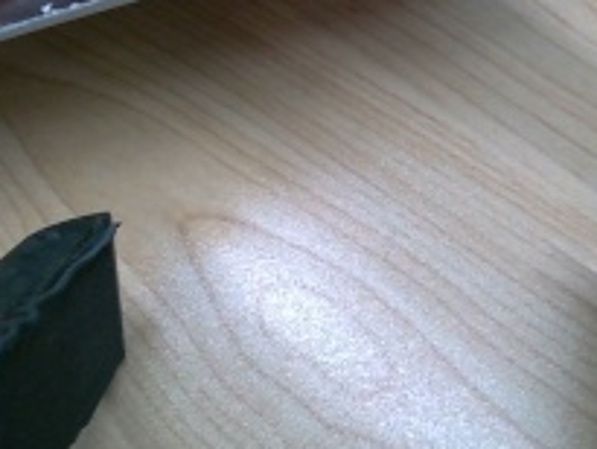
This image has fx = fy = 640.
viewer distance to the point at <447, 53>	12.8 cm
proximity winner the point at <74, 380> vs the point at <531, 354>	The point at <74, 380>
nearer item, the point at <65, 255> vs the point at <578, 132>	The point at <65, 255>
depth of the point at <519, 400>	9.7 cm
